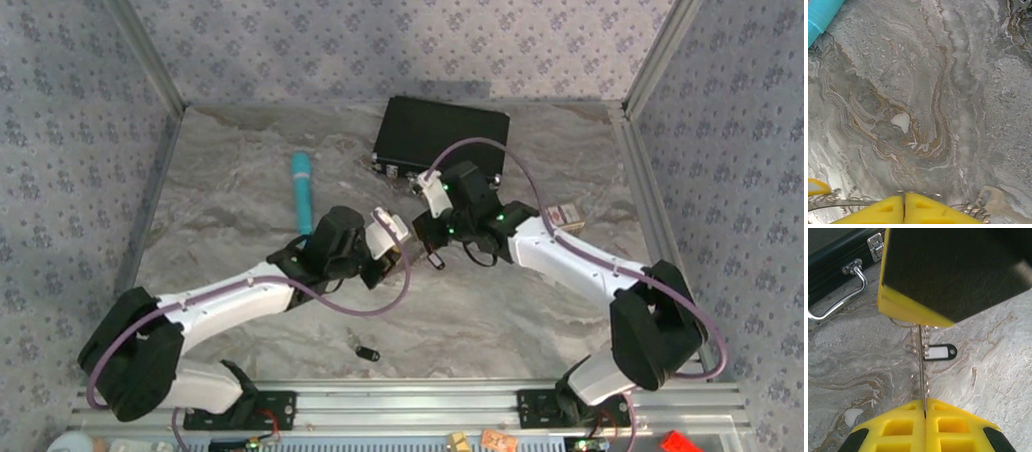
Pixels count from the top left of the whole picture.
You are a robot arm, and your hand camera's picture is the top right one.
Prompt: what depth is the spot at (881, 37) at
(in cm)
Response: 28.3 cm

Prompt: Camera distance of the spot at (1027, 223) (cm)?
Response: 20.2 cm

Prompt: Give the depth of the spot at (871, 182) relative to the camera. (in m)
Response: 0.233 m

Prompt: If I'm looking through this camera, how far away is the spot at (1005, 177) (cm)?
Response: 21.6 cm

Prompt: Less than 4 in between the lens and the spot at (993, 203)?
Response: Nope

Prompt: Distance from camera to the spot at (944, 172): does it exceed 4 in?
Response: Yep

